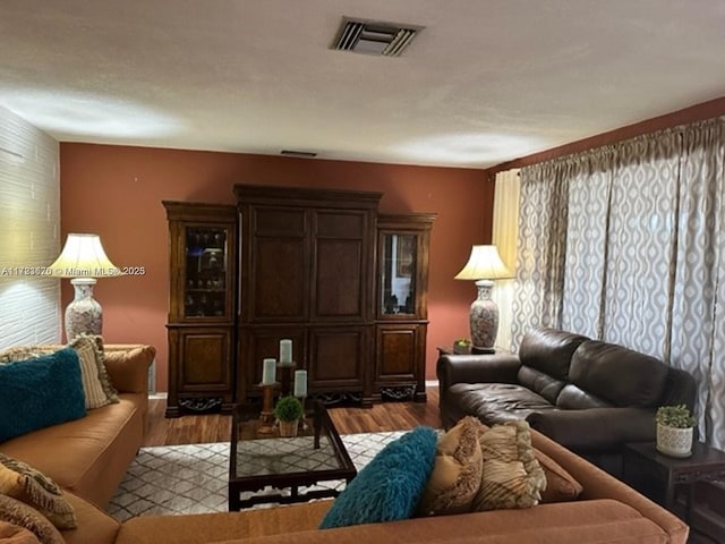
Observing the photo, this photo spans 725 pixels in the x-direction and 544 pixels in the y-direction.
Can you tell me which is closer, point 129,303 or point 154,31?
point 154,31

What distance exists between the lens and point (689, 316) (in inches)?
117

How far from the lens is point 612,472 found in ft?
9.25

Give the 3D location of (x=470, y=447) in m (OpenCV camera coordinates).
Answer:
(0.33, 0.54, 1.57)

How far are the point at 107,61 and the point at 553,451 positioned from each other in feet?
8.81

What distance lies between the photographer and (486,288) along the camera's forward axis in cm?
474

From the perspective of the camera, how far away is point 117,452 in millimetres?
2811

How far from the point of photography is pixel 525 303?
473 centimetres

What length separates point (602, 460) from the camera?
9.21 feet

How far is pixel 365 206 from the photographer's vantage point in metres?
4.69

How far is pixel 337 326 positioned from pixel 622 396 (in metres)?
2.46

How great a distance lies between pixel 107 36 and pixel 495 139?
113 inches

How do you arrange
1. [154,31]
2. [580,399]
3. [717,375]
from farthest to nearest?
1. [580,399]
2. [717,375]
3. [154,31]

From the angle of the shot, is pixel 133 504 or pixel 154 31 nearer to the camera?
pixel 154 31

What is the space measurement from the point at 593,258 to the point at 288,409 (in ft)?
8.28

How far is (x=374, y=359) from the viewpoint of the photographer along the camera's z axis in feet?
16.0

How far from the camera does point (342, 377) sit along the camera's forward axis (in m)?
4.75

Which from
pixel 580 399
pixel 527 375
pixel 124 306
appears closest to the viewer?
pixel 580 399

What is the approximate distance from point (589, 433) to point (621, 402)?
0.42 m

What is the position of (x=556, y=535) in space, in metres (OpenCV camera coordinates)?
(0.51, 0.70, 1.35)

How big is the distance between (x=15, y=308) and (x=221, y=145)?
6.89ft

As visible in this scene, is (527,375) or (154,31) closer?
(154,31)

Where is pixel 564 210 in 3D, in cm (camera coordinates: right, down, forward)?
(165, -50, 417)
